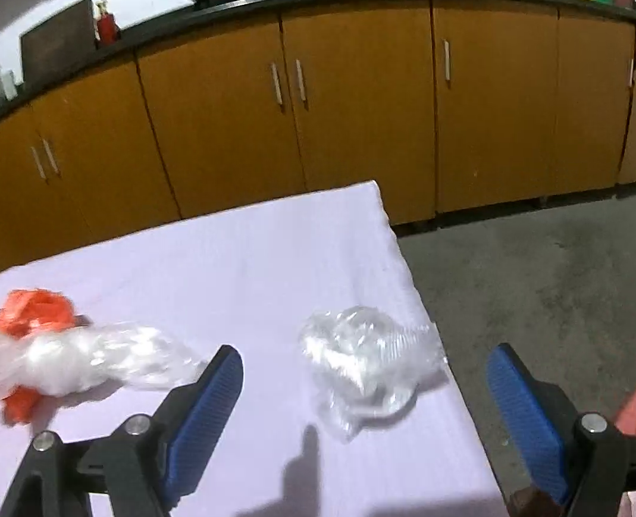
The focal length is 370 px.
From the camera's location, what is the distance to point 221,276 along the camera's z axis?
0.954 feet

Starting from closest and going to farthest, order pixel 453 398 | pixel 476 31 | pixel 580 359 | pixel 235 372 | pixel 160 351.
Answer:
pixel 235 372, pixel 453 398, pixel 160 351, pixel 580 359, pixel 476 31

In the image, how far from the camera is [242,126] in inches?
34.68

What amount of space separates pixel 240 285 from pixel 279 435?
5.17 inches

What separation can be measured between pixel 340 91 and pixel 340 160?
0.615ft

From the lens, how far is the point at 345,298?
0.24 m

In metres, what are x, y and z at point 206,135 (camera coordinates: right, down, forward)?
(-0.295, -0.315, 0.884)

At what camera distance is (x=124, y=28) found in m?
1.10

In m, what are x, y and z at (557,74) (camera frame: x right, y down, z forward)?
(0.689, -0.555, 0.809)

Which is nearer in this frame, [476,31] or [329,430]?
[329,430]

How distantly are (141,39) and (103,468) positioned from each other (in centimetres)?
95.2

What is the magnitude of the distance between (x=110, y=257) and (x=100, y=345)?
0.19 metres

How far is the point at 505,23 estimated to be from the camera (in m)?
0.73

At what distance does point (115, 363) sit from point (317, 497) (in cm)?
14.9

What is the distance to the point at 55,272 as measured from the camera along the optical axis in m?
0.36

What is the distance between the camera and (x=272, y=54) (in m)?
0.78

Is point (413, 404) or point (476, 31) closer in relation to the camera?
point (413, 404)

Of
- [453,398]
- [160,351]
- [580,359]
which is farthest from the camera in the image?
[580,359]

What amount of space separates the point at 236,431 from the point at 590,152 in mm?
1328

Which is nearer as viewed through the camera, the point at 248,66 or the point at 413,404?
the point at 413,404

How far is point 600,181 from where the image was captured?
1.03 m

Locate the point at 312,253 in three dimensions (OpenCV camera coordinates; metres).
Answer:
(-0.005, -0.004, 0.287)

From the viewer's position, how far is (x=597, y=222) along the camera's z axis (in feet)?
3.31
